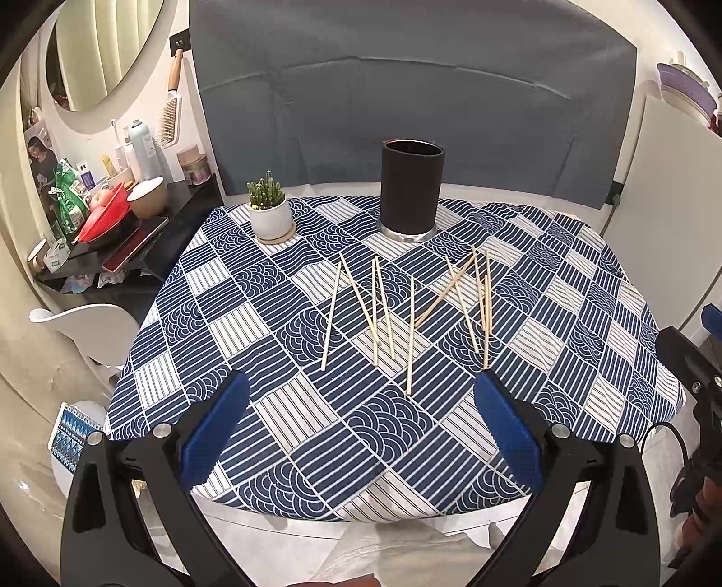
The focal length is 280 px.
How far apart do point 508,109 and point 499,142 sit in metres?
0.092

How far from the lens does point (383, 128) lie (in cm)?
54.5

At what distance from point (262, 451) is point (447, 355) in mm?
246

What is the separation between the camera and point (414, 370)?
12.51 inches

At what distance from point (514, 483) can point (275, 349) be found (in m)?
0.329

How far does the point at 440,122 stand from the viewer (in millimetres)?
523

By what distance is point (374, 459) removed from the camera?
24.6 centimetres

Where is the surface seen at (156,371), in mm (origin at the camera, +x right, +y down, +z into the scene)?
(-289, 109, 307)

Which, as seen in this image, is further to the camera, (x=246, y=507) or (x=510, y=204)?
(x=510, y=204)

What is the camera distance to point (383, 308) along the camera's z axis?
15.16 inches

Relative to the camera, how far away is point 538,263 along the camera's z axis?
44.8cm

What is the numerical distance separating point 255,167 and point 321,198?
20.4 centimetres

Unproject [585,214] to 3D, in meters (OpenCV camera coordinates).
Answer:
(0.741, -0.262, 0.657)

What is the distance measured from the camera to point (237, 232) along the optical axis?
20.78 inches

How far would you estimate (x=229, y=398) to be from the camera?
0.090 meters

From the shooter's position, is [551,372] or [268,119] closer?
[551,372]

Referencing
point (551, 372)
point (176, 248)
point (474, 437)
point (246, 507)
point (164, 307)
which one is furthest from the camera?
point (176, 248)
